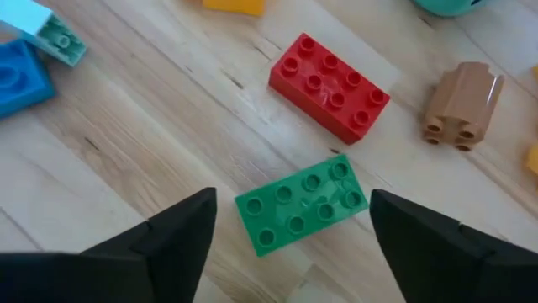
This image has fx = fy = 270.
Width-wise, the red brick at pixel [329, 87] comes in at 1.4 in.
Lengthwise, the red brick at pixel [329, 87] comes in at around 2.5 in.
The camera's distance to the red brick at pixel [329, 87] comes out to 6.1 in.
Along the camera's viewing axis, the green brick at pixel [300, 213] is 5.4 in out.
